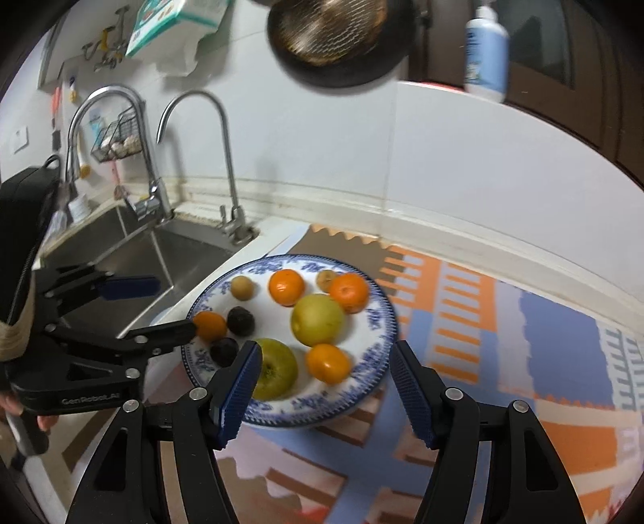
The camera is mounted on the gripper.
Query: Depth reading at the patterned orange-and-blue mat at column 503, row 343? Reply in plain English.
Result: The patterned orange-and-blue mat at column 503, row 343 has a depth from the camera of 22 cm.
